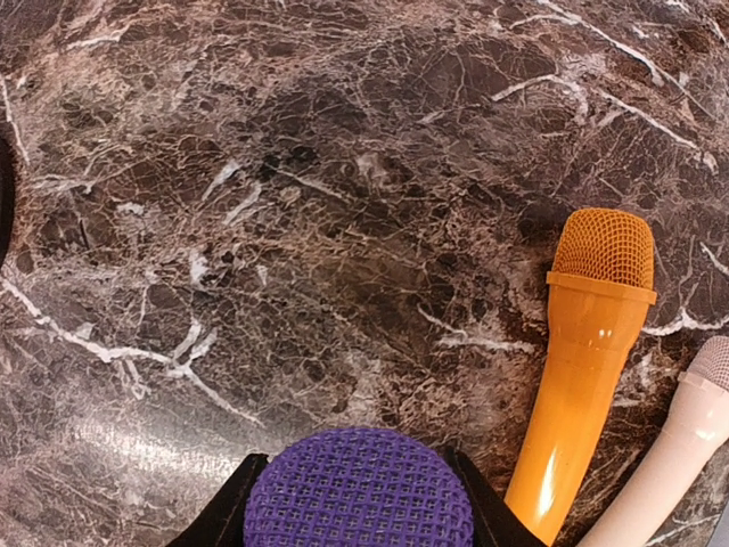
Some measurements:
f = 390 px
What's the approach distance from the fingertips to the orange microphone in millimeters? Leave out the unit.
51

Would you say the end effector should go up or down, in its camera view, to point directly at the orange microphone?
up

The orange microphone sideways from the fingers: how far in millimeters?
91 to the right

